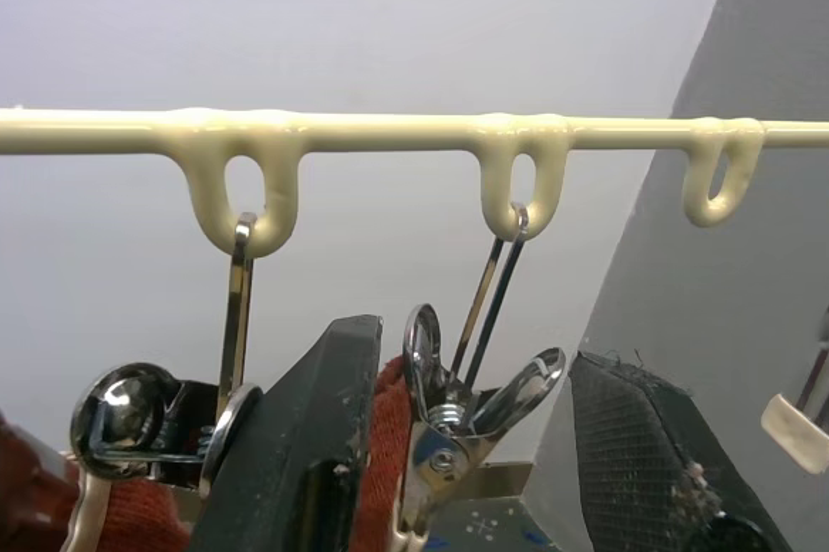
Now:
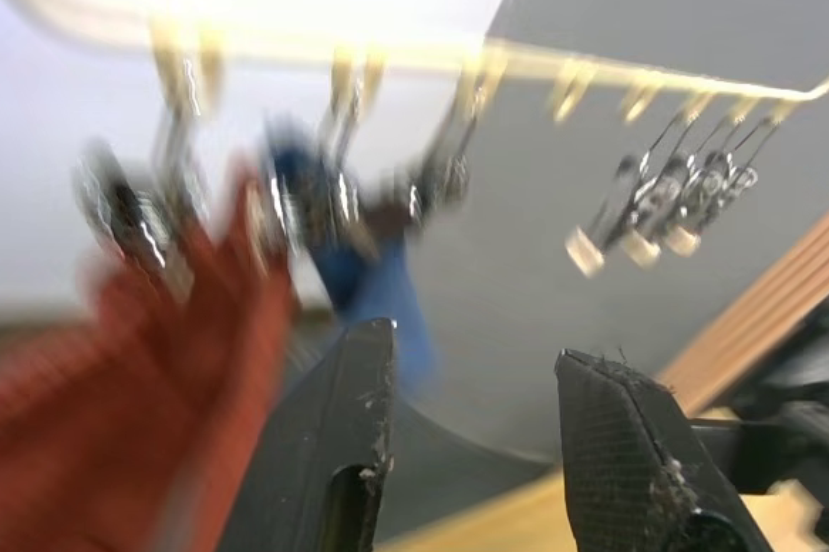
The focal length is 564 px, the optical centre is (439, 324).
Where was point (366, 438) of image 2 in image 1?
on the gripper
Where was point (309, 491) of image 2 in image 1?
on the gripper
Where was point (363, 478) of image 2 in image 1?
on the gripper
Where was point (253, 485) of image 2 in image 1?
on the gripper
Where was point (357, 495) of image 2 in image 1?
on the gripper
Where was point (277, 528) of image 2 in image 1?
on the gripper
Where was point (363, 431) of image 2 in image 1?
on the gripper
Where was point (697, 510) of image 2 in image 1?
on the gripper
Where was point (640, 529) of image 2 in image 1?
on the gripper
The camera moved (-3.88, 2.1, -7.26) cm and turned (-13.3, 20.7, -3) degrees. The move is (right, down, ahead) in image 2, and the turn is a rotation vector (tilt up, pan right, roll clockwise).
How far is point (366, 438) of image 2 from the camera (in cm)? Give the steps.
In image 1: it moves with the camera, so can't triangulate
Depth ≈ 6.7 cm
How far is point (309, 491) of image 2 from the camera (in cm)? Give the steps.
In image 1: it moves with the camera, so can't triangulate
Depth ≈ 6.2 cm
